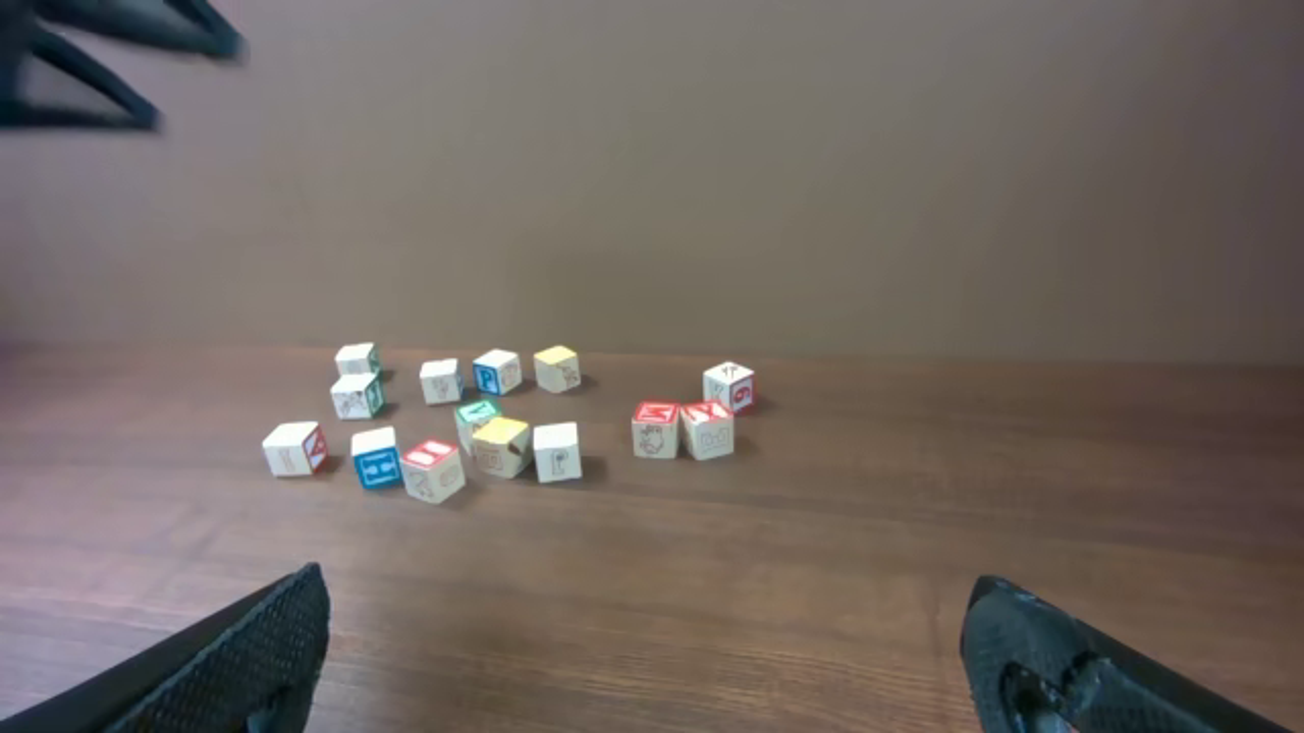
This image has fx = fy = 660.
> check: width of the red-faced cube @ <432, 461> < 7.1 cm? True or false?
True
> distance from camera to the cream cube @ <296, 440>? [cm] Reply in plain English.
It's about 48.0 cm away.
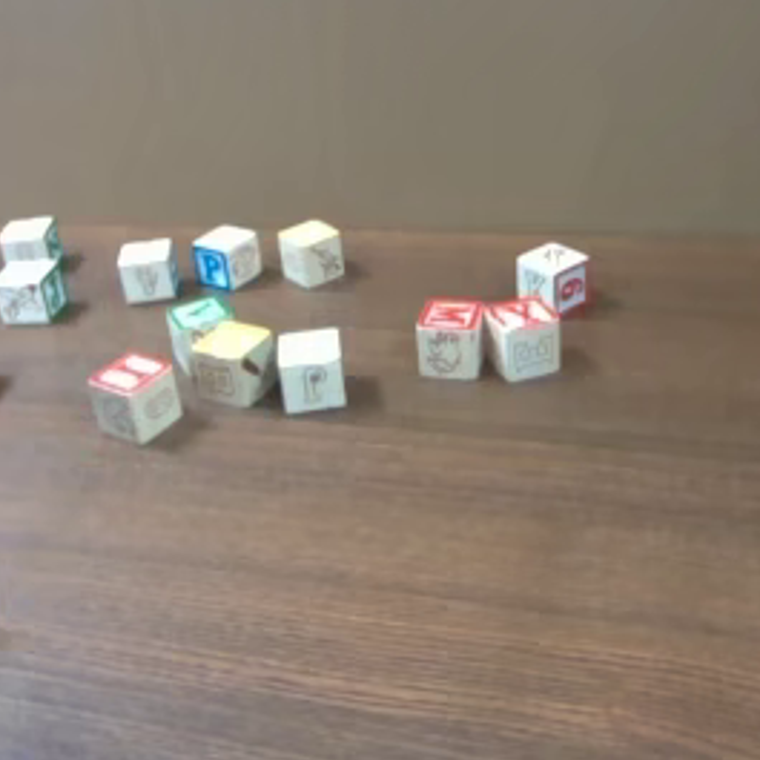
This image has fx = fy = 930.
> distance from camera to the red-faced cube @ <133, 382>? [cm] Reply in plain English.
It's about 44.1 cm away.
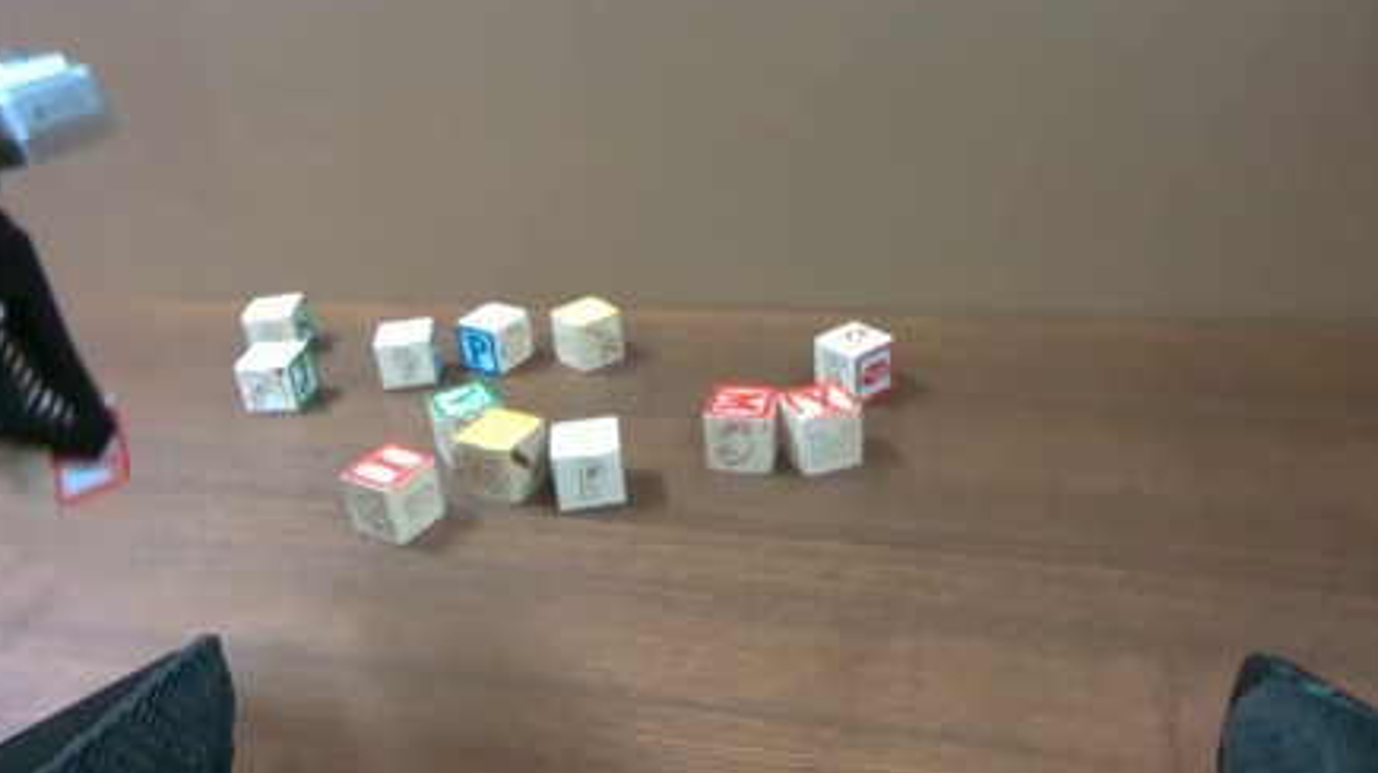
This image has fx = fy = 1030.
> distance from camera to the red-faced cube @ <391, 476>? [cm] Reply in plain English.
It's about 44.0 cm away.
